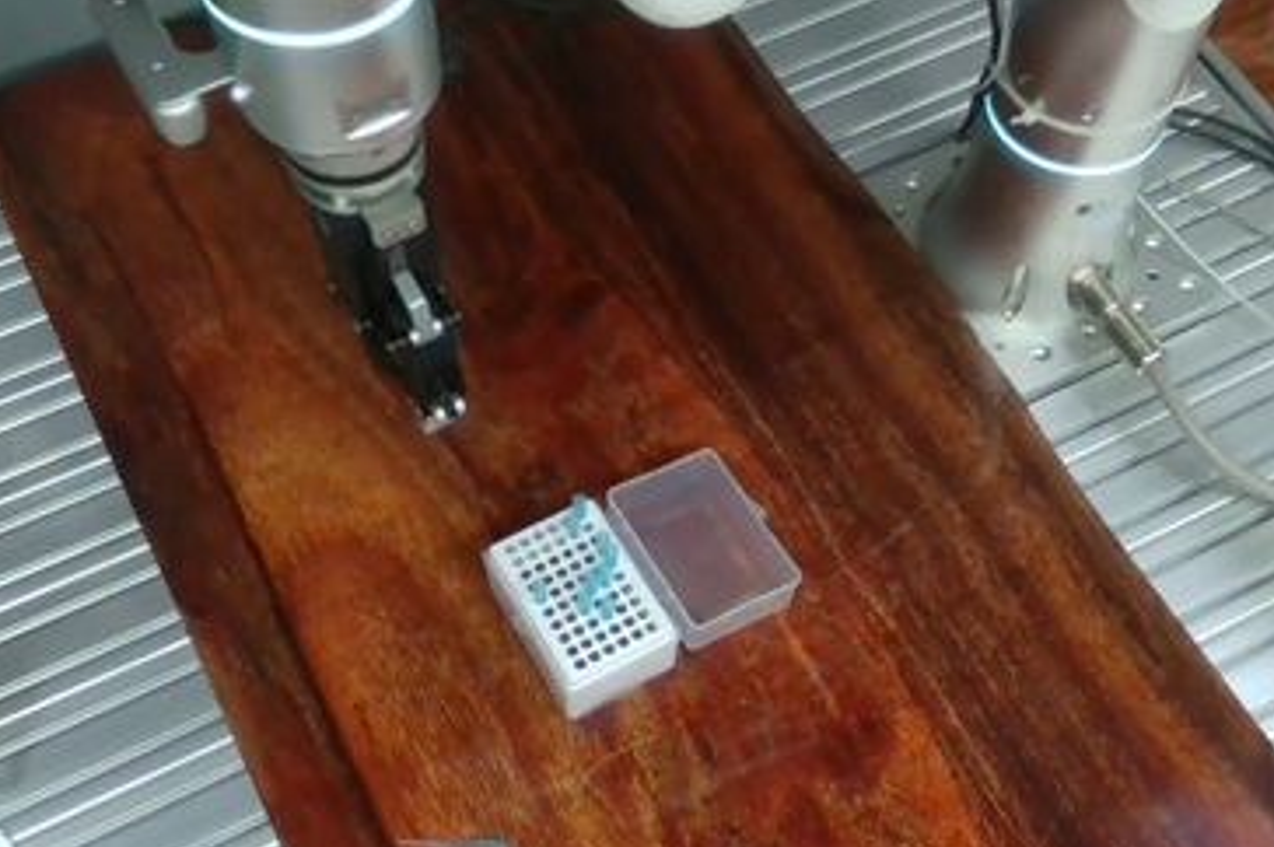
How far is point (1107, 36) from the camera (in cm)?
97.7
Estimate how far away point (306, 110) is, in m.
0.716
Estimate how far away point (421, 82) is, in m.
0.738
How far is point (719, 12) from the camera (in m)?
0.663
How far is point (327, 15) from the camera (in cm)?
66.9
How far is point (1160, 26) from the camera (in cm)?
96.6
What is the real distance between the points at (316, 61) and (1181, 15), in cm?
54.5
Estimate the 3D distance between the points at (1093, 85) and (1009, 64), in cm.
6.5
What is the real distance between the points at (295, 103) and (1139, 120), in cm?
58.0
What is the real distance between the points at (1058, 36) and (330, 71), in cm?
50.4
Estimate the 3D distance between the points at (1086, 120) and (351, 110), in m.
0.527
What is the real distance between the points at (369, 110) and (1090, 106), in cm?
51.2
